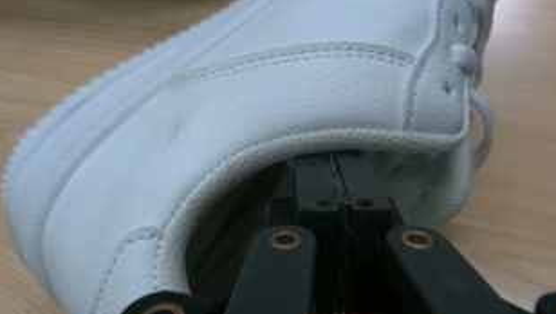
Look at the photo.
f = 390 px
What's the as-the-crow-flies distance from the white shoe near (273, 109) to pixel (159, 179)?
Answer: 3 cm
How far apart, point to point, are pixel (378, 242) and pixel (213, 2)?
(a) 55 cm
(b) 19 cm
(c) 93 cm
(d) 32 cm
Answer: (d)
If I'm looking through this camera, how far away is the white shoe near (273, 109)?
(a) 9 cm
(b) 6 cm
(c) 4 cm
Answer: (a)
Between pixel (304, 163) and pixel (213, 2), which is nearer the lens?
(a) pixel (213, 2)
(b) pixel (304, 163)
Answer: (b)
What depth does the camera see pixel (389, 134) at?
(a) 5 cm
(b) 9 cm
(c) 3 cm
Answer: (b)
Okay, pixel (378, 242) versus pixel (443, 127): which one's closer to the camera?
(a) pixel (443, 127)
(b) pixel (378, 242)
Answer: (b)
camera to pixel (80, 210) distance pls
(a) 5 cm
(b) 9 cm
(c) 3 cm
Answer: (b)
